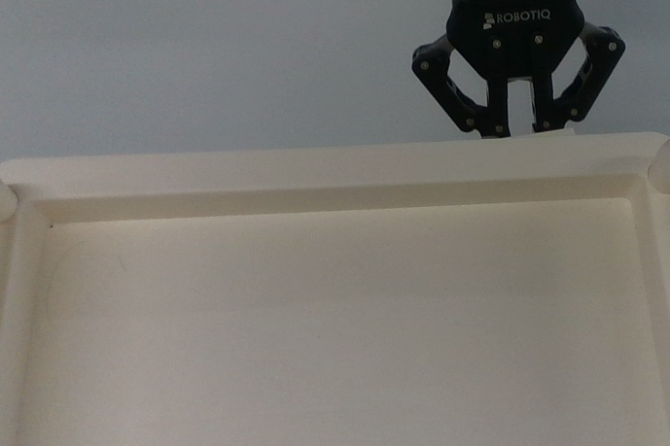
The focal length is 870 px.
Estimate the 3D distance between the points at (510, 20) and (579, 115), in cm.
7.4
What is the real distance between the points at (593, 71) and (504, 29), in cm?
6.1
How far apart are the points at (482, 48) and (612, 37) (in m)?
0.079
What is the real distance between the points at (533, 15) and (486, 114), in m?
0.070
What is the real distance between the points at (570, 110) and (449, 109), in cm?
7.6
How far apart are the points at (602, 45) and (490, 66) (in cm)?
7.0
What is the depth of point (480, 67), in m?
0.532
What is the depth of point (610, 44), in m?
0.525
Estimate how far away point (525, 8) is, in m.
0.518
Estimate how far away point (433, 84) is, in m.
0.534
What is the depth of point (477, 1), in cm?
49.7
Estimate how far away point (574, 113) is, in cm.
54.2
